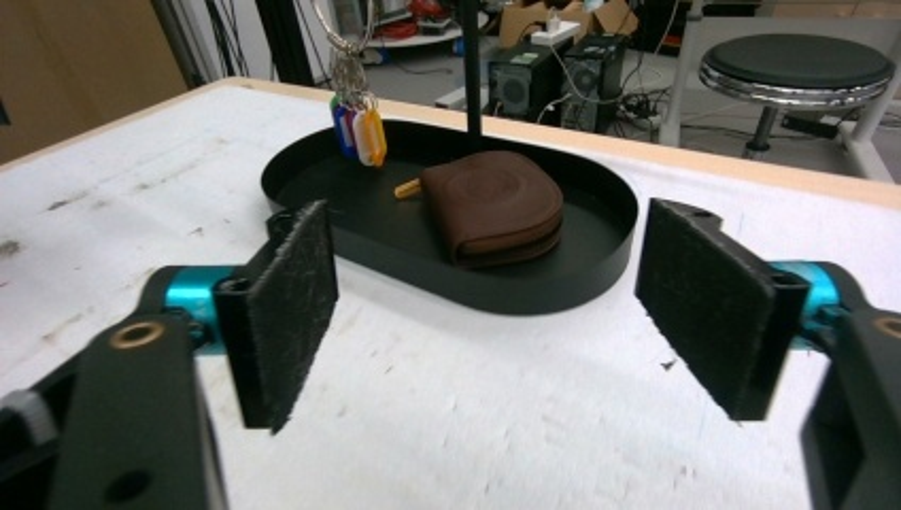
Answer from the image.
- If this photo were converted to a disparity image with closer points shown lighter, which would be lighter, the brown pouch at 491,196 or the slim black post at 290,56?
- the brown pouch
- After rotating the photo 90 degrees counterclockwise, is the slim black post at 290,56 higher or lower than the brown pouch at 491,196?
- lower
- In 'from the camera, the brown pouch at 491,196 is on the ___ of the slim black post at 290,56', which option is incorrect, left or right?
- left
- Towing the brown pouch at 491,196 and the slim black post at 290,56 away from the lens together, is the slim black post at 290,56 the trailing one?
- no
